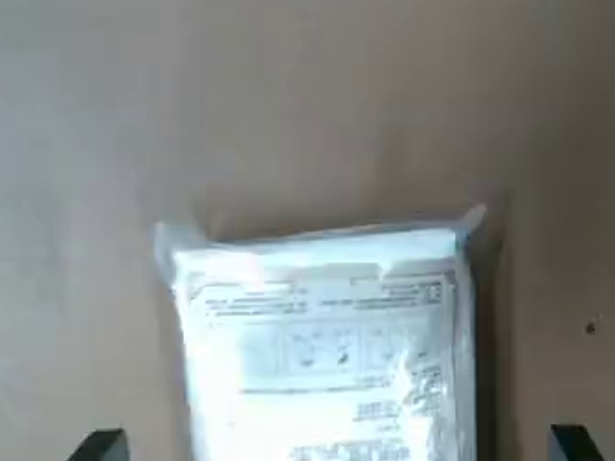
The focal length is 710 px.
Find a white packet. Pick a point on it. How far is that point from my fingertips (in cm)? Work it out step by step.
Where the fingertips would meet: pixel (345, 434), depth ≈ 15.6 cm
White packet: pixel (331, 346), depth ≈ 17.7 cm
Ahead = object depth − fingertip depth = 17.7 − 15.6 = 2.1 cm
Right of the fingertips ≈ -0.5 cm
Down from the fingertips ≈ -1.4 cm
Straight-line distance = √(ahead² + right² + down²) = √(2.1² + (-0.5)² + (-1.4)²) = 2.6 cm
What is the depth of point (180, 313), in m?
0.18
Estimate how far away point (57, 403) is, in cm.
20.8
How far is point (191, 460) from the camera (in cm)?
21.2
